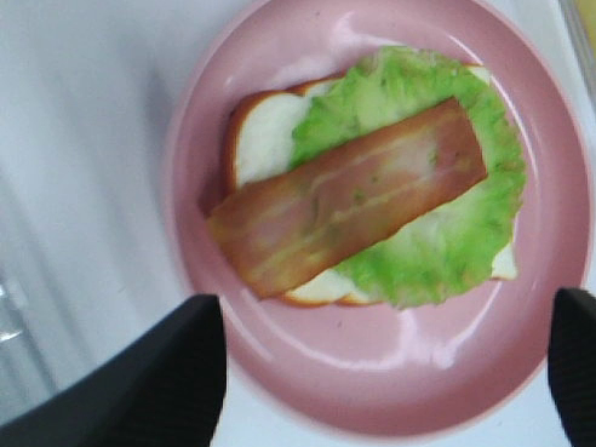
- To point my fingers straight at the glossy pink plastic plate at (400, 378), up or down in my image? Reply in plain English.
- Needs to go down.
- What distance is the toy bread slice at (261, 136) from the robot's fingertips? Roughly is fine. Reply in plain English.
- That's about 14 centimetres.
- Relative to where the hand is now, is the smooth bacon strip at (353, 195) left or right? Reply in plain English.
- Left, I think.
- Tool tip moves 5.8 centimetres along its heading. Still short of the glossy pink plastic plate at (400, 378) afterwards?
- yes
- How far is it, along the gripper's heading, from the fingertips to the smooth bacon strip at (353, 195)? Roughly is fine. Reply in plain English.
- Around 12 centimetres to go.
